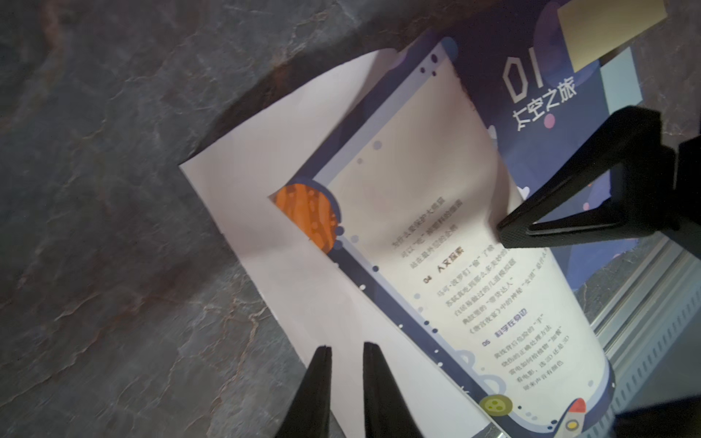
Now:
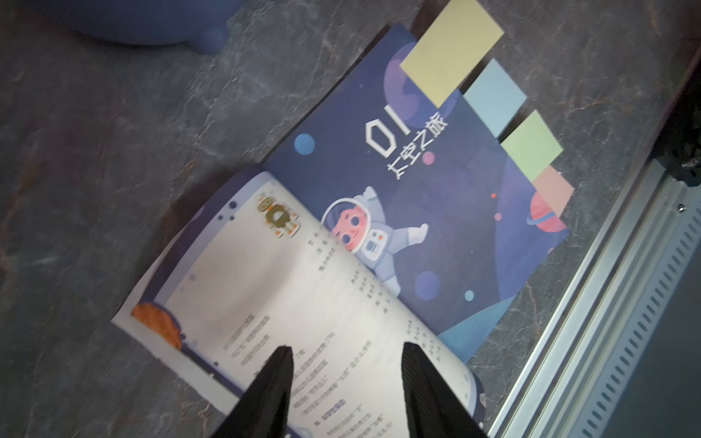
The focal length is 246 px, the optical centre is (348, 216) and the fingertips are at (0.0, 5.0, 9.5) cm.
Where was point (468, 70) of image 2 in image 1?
[612, 47]
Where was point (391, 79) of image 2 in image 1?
[544, 21]
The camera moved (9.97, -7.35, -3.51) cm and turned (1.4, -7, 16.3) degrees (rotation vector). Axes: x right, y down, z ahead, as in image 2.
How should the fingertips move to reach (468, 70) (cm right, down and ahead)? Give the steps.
In image 1: (612, 47)
Lens distortion: small
With the camera's turn undone = (612, 47) rotated by (-1.4, 7, -16.3) degrees = (610, -46)
Parallax in x = 610 − 468 = 142 px
Pixels from centre = 610 − 348 = 262 px
Depth = (focal length × move right − pixels from centre × move ahead) / parallax = (246 × 9.97 − 262 × (-3.51)) / 142 = (2452.62 − (-919.62)) / 142 = 3372.24 / 142 = 23.7 cm
Right of the camera ≈ 11.7 cm
Down from the camera ≈ -13.2 cm
Offset = (right, down, depth) − fingertips = (11.7, -13.2, 23.7) − (0.0, 5.0, 9.5) = (11.7, -18.2, 14.2) cm
If I closed now, would that point be between the fingertips? no
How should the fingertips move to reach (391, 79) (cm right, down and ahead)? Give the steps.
In image 1: (544, 21)
Lens distortion: small
With the camera's turn undone = (544, 21) rotated by (-1.4, 7, -16.3) degrees = (523, -42)
Parallax in x = 523 − 391 = 132 px
Pixels from centre = 523 − 348 = 175 px
Depth = (focal length × move right − pixels from centre × move ahead) / parallax = (246 × 9.97 − 175 × (-3.51)) / 132 = (2452.62 − (-614.25)) / 132 = 3066.87 / 132 = 23.2 cm
Right of the camera ≈ 4.1 cm
Down from the camera ≈ -12.2 cm
Offset = (right, down, depth) − fingertips = (4.1, -12.2, 23.2) − (0.0, 5.0, 9.5) = (4.1, -17.2, 13.7) cm
If I closed now, would that point be between the fingertips? no
